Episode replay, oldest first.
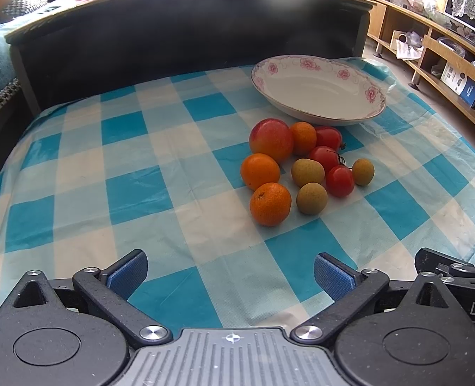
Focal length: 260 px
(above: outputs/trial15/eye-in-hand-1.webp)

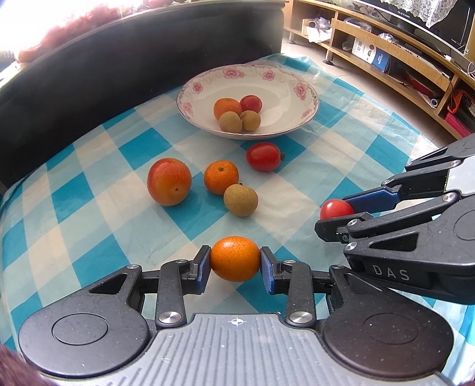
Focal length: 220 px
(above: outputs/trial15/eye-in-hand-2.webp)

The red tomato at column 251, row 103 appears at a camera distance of 258 millimetres.
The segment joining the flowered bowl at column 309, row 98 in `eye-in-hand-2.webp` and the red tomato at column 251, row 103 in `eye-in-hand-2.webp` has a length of 80 millimetres.
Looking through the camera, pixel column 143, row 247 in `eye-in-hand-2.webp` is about 185 millimetres away.
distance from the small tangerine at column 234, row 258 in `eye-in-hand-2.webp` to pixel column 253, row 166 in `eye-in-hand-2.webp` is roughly 116 millimetres
